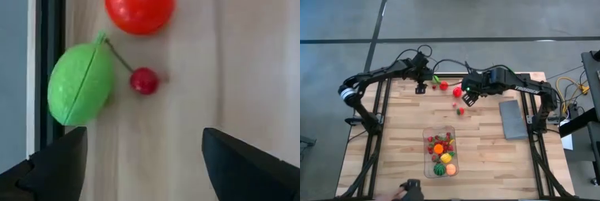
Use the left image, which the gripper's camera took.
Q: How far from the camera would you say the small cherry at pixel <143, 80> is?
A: 8 in
